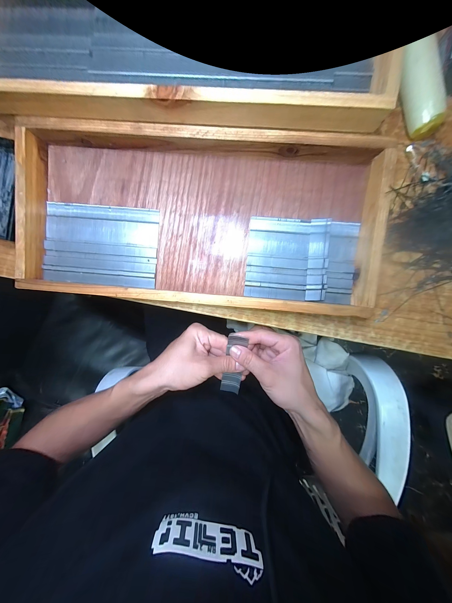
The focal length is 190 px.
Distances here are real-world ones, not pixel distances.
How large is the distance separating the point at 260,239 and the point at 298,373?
0.575 ft

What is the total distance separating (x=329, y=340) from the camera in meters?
0.418

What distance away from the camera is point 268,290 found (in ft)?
0.814

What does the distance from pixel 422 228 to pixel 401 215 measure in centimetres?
3.0

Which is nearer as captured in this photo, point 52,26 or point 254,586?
point 254,586

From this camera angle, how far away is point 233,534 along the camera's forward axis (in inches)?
6.92

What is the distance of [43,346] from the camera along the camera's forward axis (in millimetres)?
632

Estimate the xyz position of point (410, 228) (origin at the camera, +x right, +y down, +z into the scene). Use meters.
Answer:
(0.233, -0.093, 0.240)

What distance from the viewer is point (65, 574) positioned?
5.62 inches

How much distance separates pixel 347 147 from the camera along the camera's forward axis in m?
0.212

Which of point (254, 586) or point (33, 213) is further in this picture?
point (33, 213)

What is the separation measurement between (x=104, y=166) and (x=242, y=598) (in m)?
0.448

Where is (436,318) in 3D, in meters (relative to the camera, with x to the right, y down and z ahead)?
(0.276, 0.023, 0.249)

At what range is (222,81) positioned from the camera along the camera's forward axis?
19.9cm

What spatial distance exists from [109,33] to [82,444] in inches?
19.69

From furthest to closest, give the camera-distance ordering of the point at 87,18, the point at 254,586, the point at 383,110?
the point at 87,18 → the point at 383,110 → the point at 254,586

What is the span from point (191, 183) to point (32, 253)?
0.726 feet

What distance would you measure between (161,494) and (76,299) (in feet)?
2.143

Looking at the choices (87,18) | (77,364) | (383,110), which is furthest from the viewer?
(77,364)

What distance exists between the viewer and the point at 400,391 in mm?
351

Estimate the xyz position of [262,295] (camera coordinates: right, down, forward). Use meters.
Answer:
(0.048, -0.007, 0.249)

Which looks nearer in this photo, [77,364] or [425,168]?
[425,168]

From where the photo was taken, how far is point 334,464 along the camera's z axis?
0.255 metres
